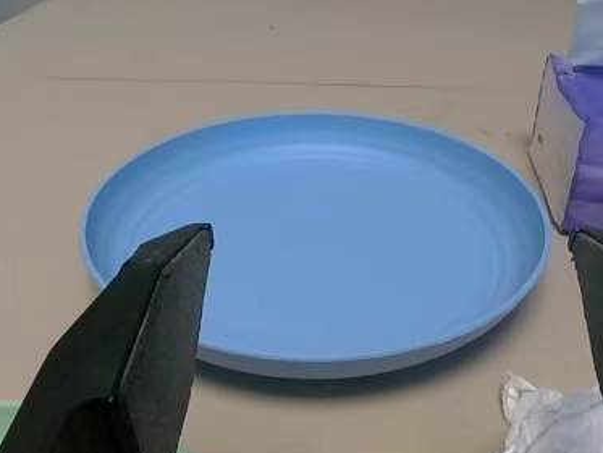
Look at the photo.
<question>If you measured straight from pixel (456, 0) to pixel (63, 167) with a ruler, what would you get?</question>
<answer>51.7 cm</answer>
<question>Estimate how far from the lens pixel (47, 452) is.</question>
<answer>7.1 cm</answer>
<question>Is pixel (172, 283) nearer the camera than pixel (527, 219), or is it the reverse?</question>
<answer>Pixel (172, 283)</answer>
